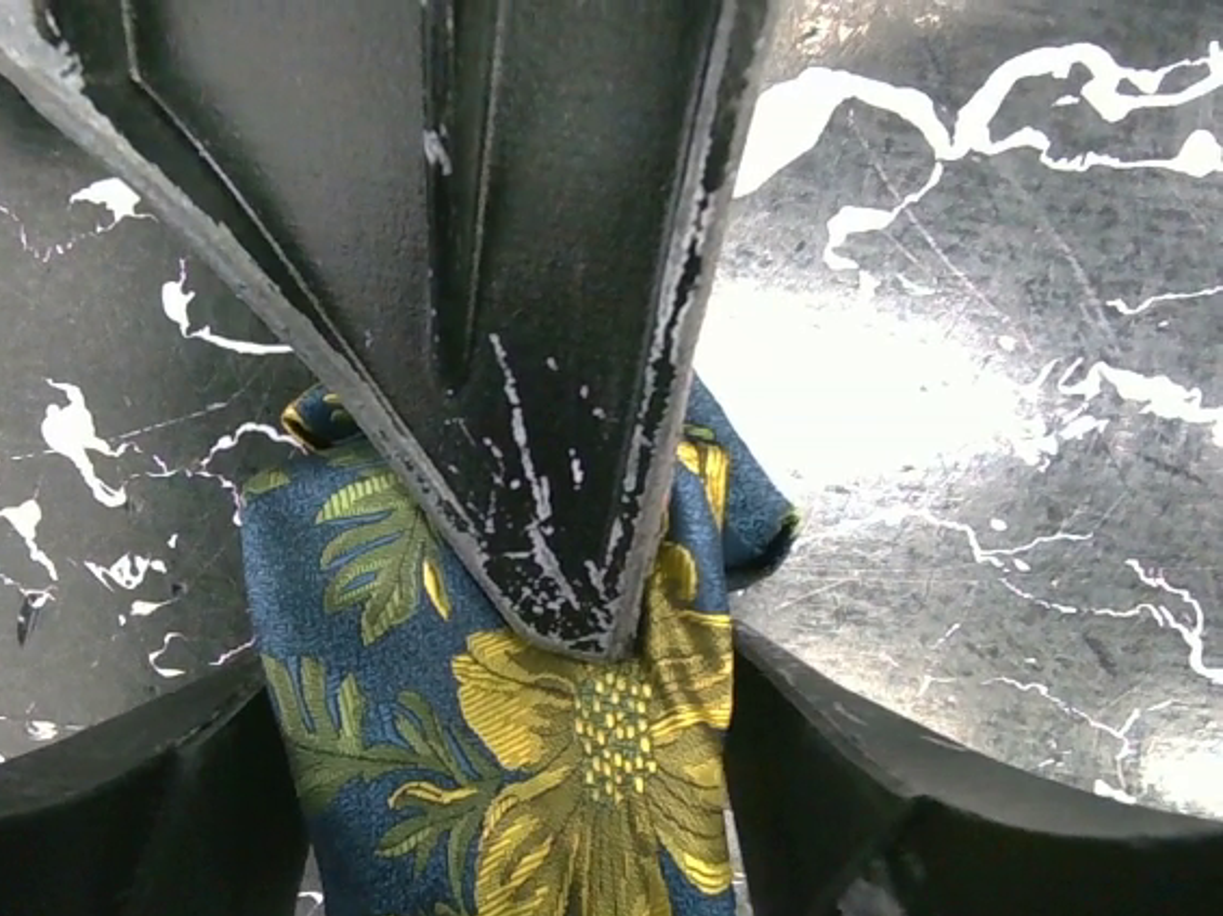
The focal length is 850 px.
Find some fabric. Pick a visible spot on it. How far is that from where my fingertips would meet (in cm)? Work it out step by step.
Where the fingertips would meet: at (522, 637), depth ≈ 14.9 cm
Fabric: at (514, 800), depth ≈ 9.2 cm
Forward = object depth - fingertip depth = 9.2 - 14.9 = -5.7 cm
Right of the fingertips ≈ 0.0 cm
Down from the fingertips ≈ 1.1 cm
Total distance = sqrt(forward^2 + right^2 + down^2) = sqrt((-5.7)^2 + 0.0^2 + 1.1^2) = 5.8 cm
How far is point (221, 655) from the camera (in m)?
0.154
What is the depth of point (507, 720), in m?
0.094
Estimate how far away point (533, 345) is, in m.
0.079
